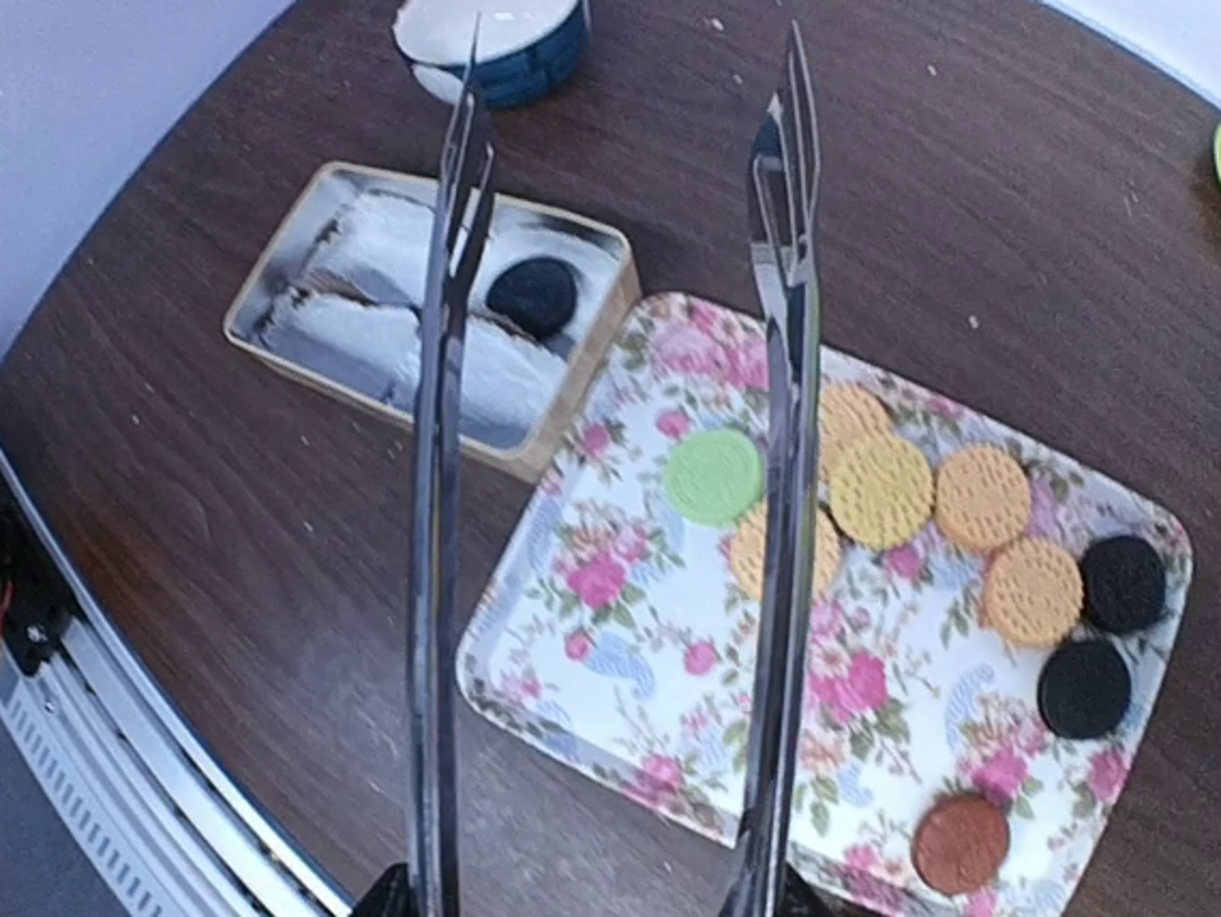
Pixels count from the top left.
In image pixel coordinates, with x growing rightward, does the dark red cookie seen at (960, 847) have a larger x value than the light green cookie seen at (712, 476)?
Answer:
yes
To slide the light green cookie seen at (712, 476) until it touches the black cookie seen at (1084, 680), which way, left or right, must the light green cookie seen at (712, 476) be pushed as seen in the image?
Answer:
right
If the camera pans left, will the black cookie seen at (1084, 680) drift toward the middle of the frame?
Answer:
no
